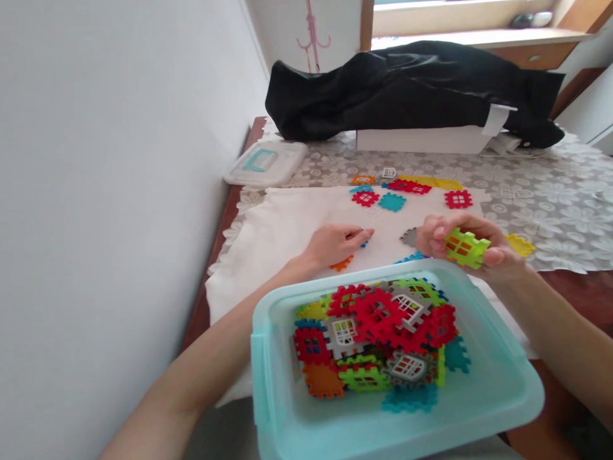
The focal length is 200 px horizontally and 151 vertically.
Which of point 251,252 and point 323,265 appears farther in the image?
point 251,252

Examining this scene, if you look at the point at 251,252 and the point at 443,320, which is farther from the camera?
the point at 251,252

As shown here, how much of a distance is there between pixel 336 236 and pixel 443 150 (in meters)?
0.495

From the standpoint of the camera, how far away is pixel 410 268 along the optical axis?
219mm

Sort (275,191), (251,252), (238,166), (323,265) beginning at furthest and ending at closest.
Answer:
(238,166) > (275,191) > (251,252) > (323,265)

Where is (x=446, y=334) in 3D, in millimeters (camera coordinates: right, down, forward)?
(162, 161, 214)

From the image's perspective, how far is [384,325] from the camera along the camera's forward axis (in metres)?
0.210

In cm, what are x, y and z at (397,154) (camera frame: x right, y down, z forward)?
(26.0, -28.7, 53.9)

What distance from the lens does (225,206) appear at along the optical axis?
527 mm

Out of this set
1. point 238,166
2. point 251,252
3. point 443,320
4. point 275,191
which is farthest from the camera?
point 238,166

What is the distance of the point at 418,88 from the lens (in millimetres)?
370

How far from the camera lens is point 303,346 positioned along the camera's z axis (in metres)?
0.276

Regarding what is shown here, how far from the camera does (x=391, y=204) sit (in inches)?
16.79

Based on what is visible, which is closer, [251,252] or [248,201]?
[251,252]

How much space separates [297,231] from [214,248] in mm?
180

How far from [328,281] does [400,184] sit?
0.357m

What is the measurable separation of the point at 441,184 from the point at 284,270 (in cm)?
43.1

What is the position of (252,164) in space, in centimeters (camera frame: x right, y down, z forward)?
(-14.6, -24.4, 59.4)

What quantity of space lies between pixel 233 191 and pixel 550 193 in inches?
30.20

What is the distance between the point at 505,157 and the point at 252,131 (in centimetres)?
80.7

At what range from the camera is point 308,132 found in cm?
56.7

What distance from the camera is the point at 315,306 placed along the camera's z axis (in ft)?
0.979

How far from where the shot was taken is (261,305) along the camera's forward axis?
22.8 cm
